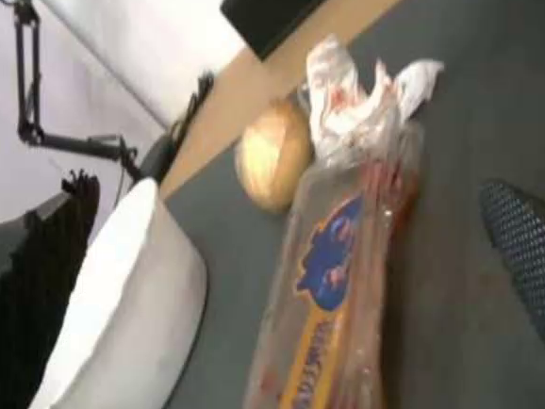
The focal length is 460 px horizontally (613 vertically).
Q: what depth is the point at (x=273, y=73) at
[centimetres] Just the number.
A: 65.2
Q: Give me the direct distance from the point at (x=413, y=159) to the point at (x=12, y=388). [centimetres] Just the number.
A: 26.2
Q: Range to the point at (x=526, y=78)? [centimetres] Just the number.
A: 27.2
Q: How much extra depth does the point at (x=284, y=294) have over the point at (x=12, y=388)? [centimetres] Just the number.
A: 21.6
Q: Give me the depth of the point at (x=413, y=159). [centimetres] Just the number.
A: 29.9
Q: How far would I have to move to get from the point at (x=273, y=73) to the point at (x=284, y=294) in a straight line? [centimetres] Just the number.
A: 39.9
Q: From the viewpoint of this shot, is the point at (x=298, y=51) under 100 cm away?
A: Yes.
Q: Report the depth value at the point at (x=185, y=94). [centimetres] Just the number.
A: 103.7
